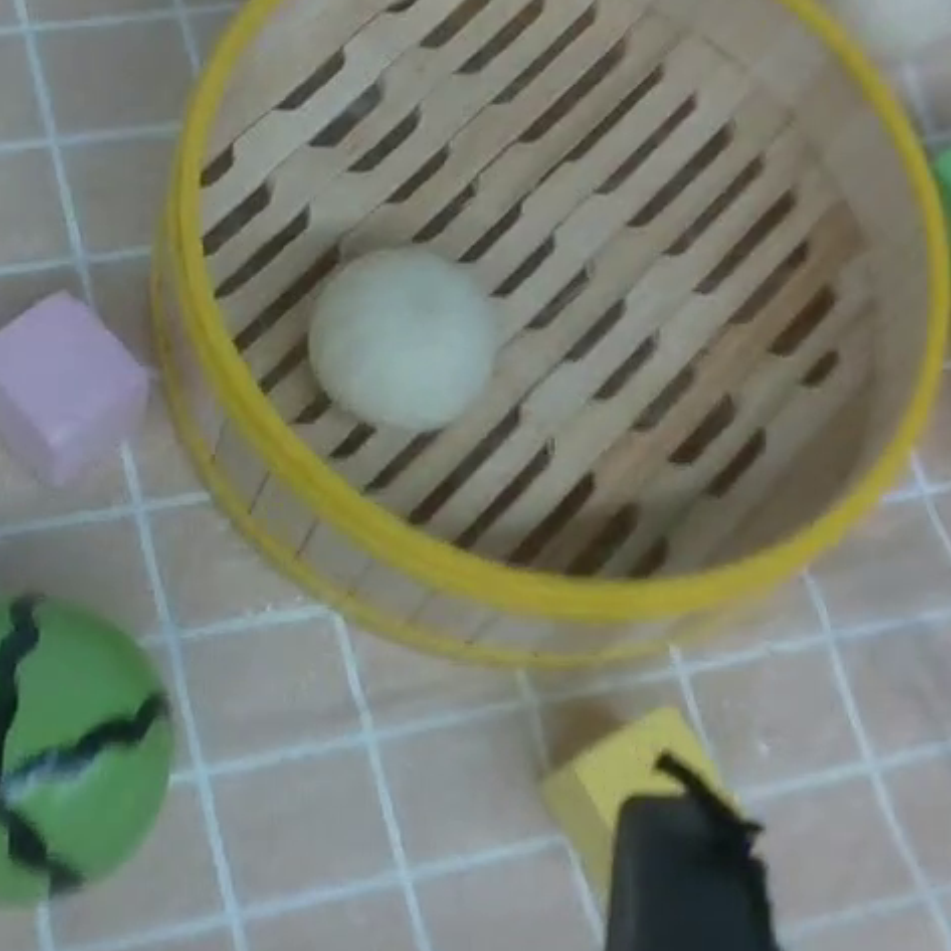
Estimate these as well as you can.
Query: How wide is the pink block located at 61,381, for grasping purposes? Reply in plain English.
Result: The width across the pink block located at 61,381 works out to 1.6 inches.
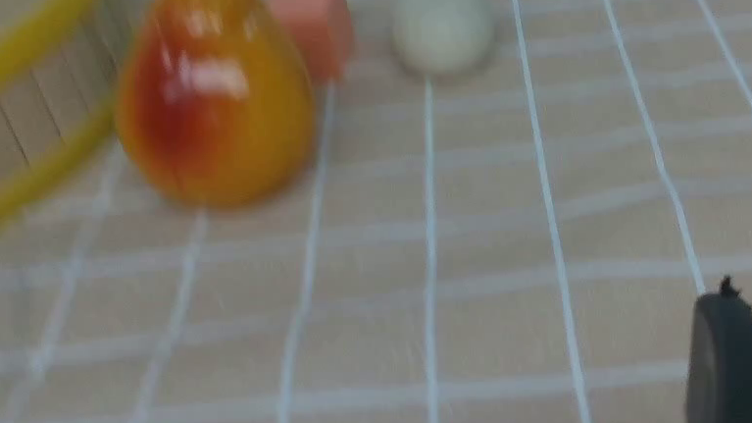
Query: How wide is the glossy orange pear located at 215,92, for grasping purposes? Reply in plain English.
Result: The width across the glossy orange pear located at 215,92 works out to 3.3 inches.
